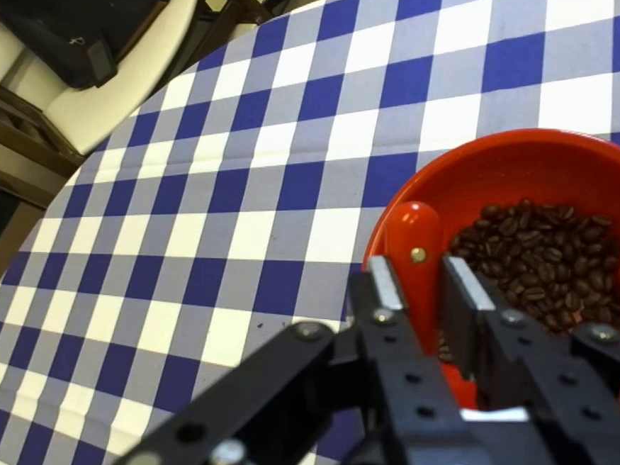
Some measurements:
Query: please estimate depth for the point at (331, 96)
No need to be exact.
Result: Roughly 0.45 m from the viewpoint.
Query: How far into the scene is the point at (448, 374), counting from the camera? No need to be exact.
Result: It's about 0.29 m away.
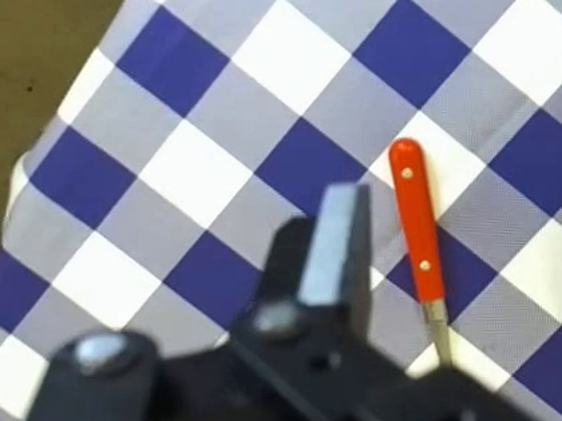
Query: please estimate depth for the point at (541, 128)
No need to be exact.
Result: Roughly 0.47 m from the viewpoint.
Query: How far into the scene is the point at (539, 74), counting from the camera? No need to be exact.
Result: It's about 0.46 m away.
